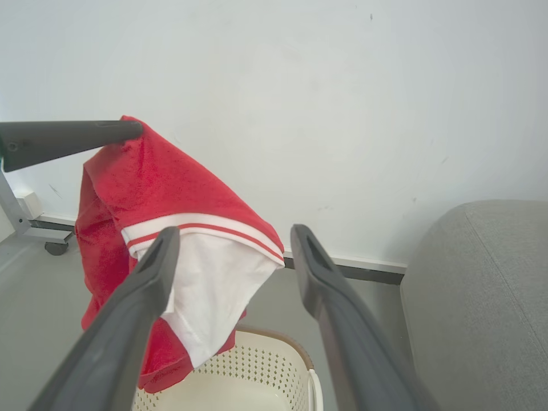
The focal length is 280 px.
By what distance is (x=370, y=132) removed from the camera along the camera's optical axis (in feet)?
2.025

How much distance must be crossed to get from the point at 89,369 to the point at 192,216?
0.477 ft

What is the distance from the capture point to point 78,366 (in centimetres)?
5.9

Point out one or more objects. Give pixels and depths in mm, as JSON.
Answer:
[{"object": "garment", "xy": [212, 268], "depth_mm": 212}, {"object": "basket", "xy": [250, 366], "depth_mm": 522}, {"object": "wheeled metal stand", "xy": [34, 228], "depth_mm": 844}]

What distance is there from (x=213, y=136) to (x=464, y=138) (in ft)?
1.755

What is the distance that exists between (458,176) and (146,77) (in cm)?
72.7

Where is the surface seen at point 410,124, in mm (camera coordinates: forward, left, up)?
(597, -274, 162)

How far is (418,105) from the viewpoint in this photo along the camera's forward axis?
0.578 m

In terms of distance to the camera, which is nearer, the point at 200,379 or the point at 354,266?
the point at 200,379

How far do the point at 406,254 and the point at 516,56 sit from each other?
45.4 cm

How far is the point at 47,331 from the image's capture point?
0.614m

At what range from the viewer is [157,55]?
24.10 inches

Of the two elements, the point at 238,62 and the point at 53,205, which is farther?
the point at 53,205

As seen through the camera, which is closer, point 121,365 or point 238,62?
point 121,365

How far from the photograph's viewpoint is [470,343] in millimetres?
349

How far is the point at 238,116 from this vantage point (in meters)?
0.648

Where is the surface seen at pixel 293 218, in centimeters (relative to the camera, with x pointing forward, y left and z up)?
(74.8, -5.0, -3.4)

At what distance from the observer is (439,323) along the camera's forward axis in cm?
42.2
